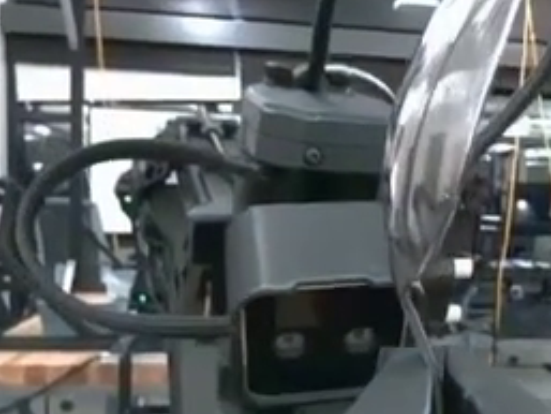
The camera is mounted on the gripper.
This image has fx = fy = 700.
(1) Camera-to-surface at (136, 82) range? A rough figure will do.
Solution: ~412 cm
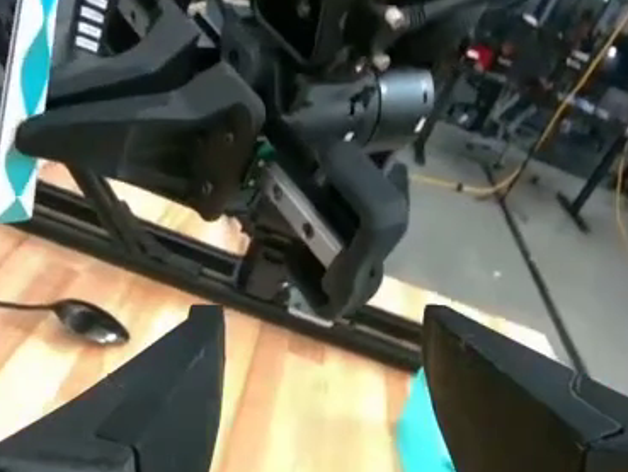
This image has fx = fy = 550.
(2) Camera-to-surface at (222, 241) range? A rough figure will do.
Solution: ~67 cm
